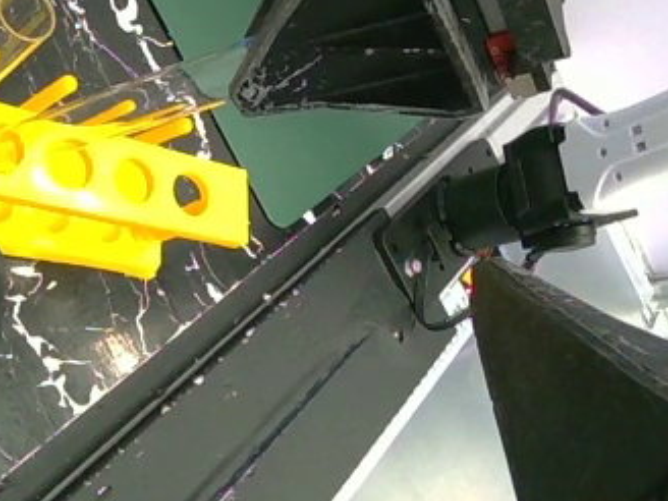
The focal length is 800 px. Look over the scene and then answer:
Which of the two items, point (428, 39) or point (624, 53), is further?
point (624, 53)

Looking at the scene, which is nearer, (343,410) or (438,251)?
(343,410)

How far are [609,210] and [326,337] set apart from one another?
8.06 inches

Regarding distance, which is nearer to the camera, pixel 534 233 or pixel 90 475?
pixel 90 475

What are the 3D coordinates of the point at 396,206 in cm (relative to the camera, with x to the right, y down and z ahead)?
(4.7, -3.5, 62.7)

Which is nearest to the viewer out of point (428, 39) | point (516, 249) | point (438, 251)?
point (428, 39)

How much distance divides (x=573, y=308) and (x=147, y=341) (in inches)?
14.09

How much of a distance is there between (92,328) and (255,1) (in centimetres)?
27.3

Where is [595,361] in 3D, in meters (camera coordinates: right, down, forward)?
(0.032, 0.013, 0.104)

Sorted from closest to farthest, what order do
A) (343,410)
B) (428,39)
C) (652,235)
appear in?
(428,39), (343,410), (652,235)

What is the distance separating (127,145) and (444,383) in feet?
1.197

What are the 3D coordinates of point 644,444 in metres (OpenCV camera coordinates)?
(0.034, 0.021, 0.093)

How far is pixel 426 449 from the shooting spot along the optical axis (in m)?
0.598

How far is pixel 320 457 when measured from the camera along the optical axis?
0.519 m

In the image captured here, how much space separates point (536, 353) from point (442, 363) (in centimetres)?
51.9

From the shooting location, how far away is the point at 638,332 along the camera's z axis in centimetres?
11.1

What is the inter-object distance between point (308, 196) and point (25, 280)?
224 millimetres

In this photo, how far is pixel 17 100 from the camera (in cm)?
41.0

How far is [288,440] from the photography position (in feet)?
1.648

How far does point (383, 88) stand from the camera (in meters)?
0.227

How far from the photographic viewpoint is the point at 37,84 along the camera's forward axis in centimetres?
42.1

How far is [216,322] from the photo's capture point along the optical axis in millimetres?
486

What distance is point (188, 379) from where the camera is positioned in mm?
461
